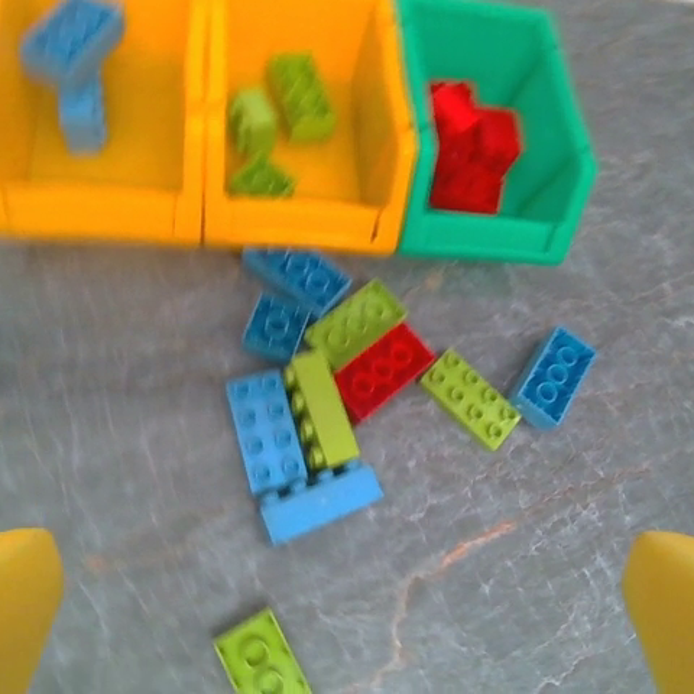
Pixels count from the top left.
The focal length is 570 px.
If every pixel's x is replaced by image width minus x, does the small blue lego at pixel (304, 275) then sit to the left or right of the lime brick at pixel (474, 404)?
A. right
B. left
A
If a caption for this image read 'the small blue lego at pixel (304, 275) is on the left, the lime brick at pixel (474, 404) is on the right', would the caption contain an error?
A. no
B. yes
A
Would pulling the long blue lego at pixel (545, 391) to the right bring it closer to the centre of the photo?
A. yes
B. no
B
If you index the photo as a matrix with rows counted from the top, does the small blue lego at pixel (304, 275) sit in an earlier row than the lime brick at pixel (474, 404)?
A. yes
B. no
A
